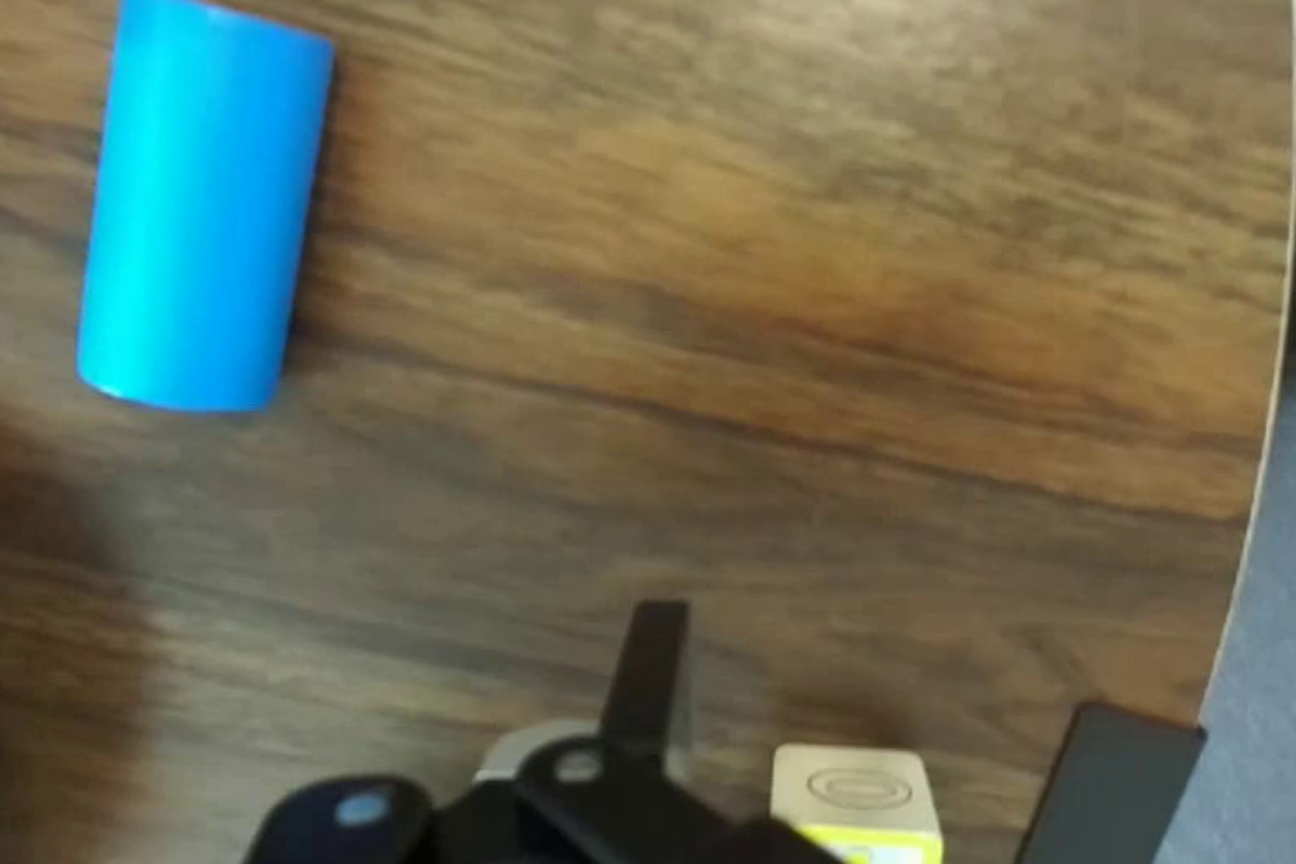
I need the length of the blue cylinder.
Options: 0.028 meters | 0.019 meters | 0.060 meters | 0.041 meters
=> 0.060 meters
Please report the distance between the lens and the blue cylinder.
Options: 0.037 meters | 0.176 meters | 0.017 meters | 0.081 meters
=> 0.176 meters
